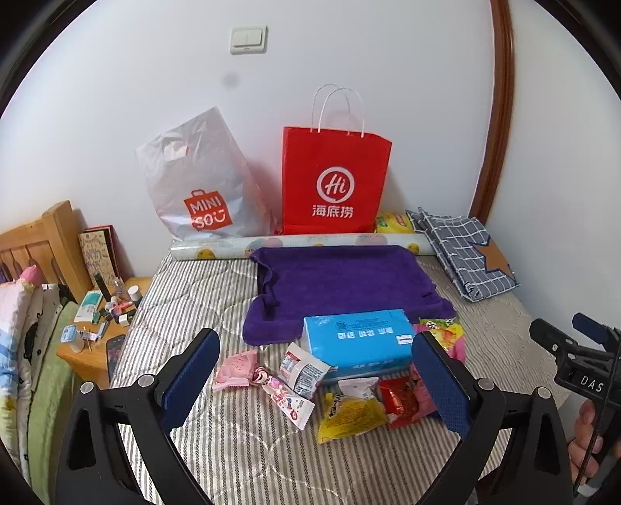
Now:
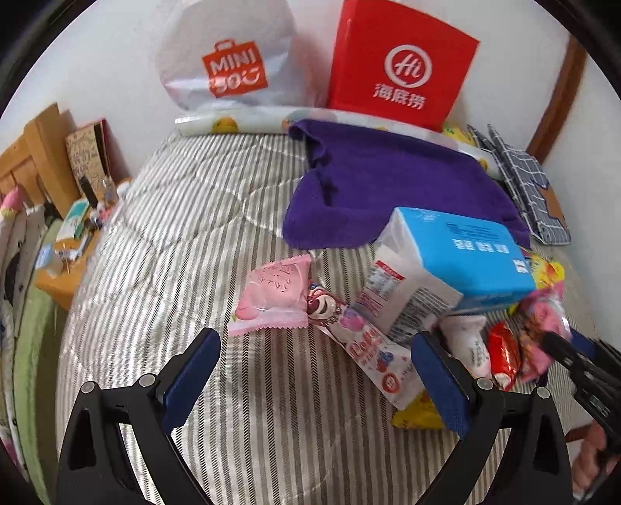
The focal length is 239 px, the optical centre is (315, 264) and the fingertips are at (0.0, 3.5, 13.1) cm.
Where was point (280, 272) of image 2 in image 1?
[238, 360]
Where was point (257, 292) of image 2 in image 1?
[225, 370]
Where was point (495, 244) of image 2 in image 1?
[379, 328]
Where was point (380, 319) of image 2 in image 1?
[289, 382]
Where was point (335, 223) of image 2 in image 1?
[271, 331]
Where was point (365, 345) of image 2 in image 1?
[281, 396]
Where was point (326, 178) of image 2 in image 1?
[270, 299]
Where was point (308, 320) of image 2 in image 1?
[252, 383]
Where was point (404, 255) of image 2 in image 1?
[303, 347]
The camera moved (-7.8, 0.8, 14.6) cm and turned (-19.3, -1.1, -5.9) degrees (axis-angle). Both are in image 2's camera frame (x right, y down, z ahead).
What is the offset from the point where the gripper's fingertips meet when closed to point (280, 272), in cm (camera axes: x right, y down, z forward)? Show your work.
In image 1: (238, 360)
Lens distortion: too large to triangulate
Depth ≈ 16.9 cm
Right of the camera = (x - centre x) · depth / focal length = (280 - 315) · 16.9 / 239 = -2.5 cm
Down from the camera = (y - centre y) · depth / focal length = (272 - 264) · 16.9 / 239 = 0.6 cm
From the fingertips = (right, down, depth) - fingertips = (-2.5, 0.6, 16.9) - (0.0, 3.5, 13.1) = (-2.5, -2.9, 3.8) cm
Between the fingers? no
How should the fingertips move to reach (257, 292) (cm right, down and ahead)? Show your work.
In image 1: (225, 370)
Lens distortion: too large to triangulate
Depth ≈ 15.4 cm
Right of the camera = (x - centre x) · depth / focal length = (257 - 315) · 15.4 / 239 = -3.7 cm
Down from the camera = (y - centre y) · depth / focal length = (292 - 264) · 15.4 / 239 = 1.8 cm
From the fingertips = (right, down, depth) - fingertips = (-3.7, 1.8, 15.4) - (0.0, 3.5, 13.1) = (-3.7, -1.7, 2.3) cm
Between the fingers? no
